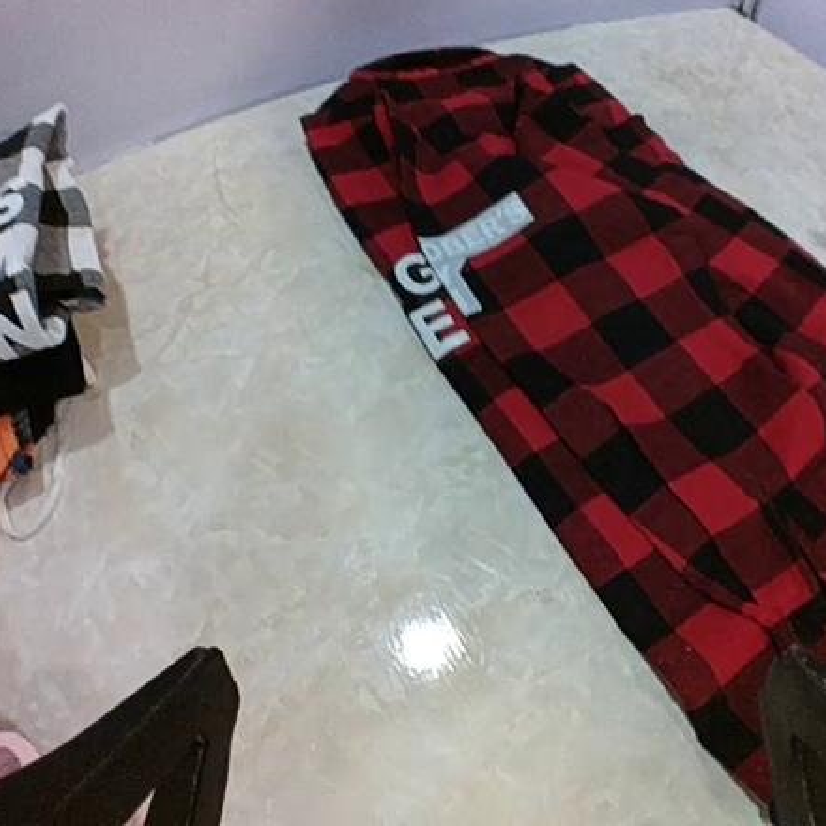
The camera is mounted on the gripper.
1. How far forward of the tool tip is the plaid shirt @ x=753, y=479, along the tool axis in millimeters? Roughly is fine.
206
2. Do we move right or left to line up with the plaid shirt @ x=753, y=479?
right
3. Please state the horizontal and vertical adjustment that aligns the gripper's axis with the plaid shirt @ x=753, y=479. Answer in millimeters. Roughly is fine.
right 138, then down 104
